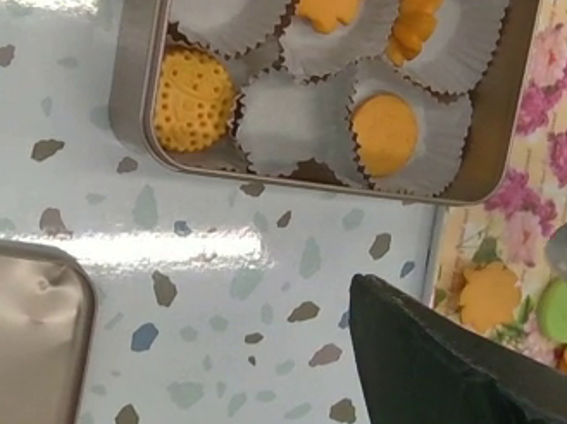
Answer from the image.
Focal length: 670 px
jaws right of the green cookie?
no

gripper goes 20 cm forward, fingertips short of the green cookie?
no

